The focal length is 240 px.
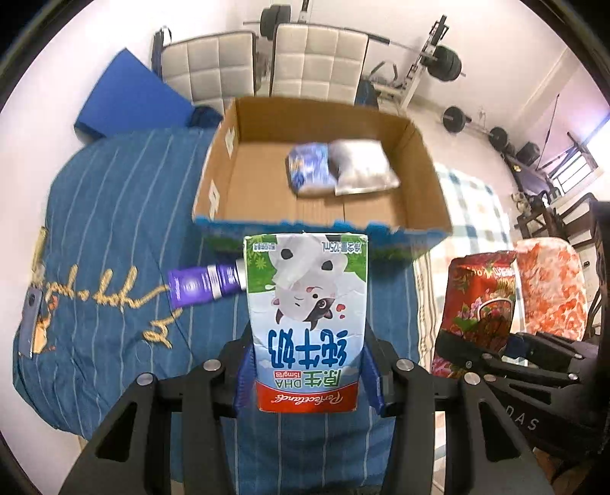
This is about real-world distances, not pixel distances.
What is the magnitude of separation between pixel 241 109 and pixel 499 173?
2.622 meters

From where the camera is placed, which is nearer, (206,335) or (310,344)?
(310,344)

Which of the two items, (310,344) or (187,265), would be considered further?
(187,265)

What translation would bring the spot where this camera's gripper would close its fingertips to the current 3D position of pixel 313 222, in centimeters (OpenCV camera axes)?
(1.2, -8.7, 23.7)

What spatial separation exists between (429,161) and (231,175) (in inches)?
13.78

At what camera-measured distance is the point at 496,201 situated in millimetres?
453

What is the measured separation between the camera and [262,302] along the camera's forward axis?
0.089 metres

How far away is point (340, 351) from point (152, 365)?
309 mm

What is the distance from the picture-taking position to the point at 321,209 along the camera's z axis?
37.8 cm

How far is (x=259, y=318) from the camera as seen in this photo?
89 mm

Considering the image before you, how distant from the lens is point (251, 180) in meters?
0.388

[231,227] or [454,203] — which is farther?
[454,203]

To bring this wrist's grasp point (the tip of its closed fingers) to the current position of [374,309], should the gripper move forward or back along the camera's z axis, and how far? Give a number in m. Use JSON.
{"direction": "forward", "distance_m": 0.191}

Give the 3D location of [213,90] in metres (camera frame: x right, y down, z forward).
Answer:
(-0.370, -0.661, 0.707)

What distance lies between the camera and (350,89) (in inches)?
33.69

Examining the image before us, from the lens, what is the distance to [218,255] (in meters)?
0.330

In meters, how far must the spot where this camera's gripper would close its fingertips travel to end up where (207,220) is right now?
0.170

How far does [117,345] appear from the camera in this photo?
256 mm

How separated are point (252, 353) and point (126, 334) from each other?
31.7cm

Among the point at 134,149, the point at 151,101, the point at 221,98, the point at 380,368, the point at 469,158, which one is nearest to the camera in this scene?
the point at 380,368

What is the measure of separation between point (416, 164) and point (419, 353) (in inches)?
12.98

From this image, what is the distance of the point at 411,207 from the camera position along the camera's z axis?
391mm

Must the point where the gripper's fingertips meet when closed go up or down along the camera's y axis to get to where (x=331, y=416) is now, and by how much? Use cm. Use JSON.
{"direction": "down", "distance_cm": 17.8}

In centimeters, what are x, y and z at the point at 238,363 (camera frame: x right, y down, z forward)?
(-2.5, 3.9, 7.7)

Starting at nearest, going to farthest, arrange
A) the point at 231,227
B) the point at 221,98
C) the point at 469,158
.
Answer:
1. the point at 231,227
2. the point at 221,98
3. the point at 469,158

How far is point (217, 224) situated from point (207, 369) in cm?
20.5

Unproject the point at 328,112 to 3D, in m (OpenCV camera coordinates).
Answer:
(0.040, -0.260, 0.367)
